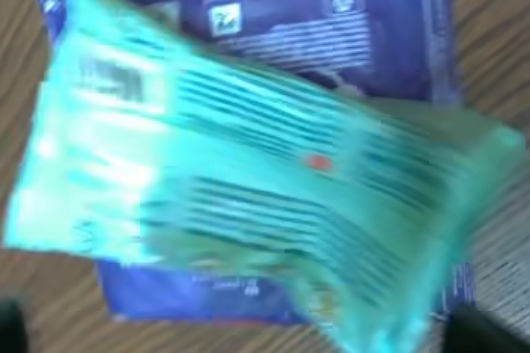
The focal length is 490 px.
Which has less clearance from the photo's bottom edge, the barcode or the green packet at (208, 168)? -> The green packet
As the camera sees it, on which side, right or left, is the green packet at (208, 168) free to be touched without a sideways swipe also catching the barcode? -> Right
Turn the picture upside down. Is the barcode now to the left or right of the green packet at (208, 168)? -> Right
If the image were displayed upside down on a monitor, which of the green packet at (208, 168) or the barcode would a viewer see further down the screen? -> The barcode
